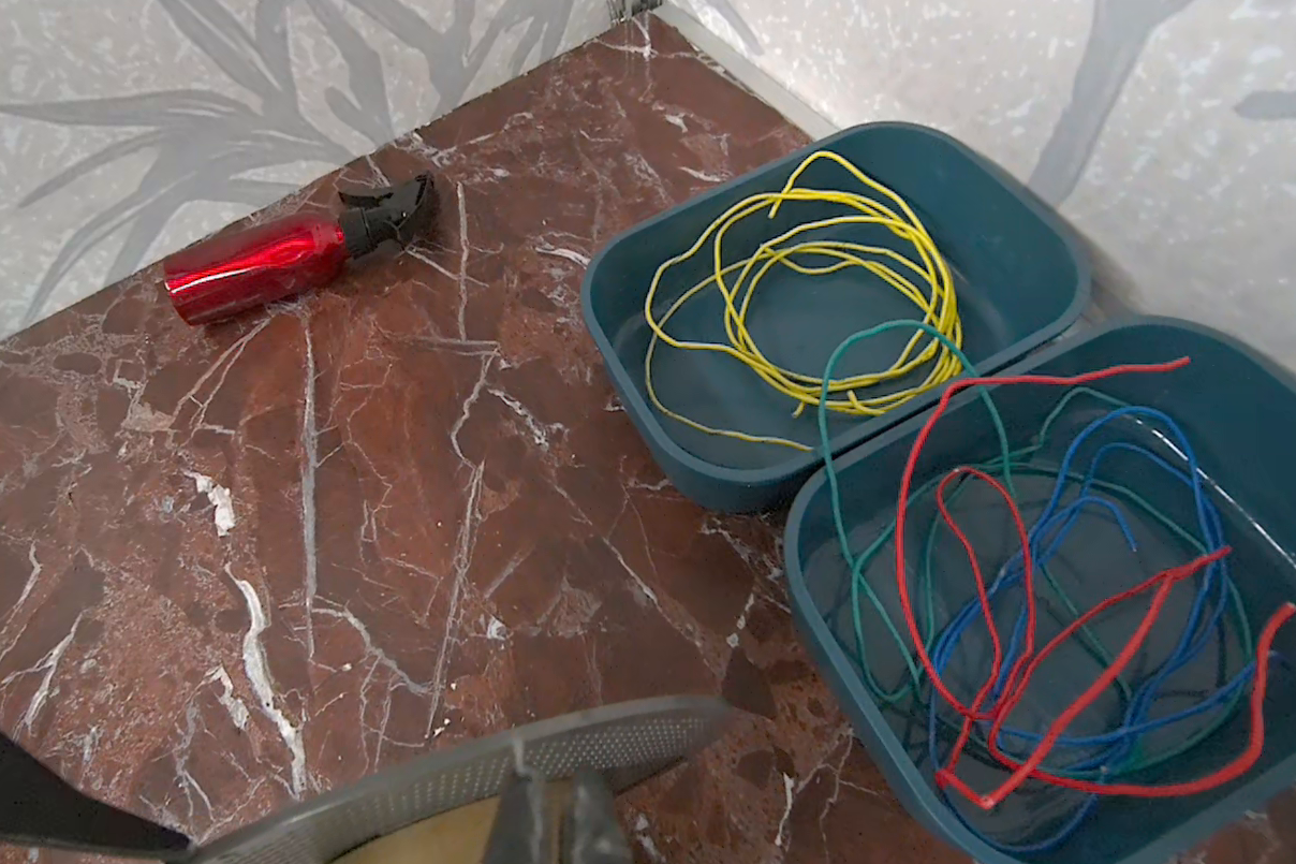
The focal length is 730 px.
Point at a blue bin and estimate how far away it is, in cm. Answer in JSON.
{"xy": [1011, 250], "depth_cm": 40.7}
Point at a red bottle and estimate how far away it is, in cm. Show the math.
Location: (245, 267)
Endpoints: (169, 294), (434, 202)
Size in the image = sqrt((434 - 169)^2 + (294 - 202)^2) = 281 px
Physical size ≈ 18.5 cm
Distance = focal length * physical size / size in the image = 730 * 18.5 / 281 = 48.1 cm
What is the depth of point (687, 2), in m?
0.65
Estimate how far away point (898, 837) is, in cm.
31.0
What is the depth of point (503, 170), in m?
0.56
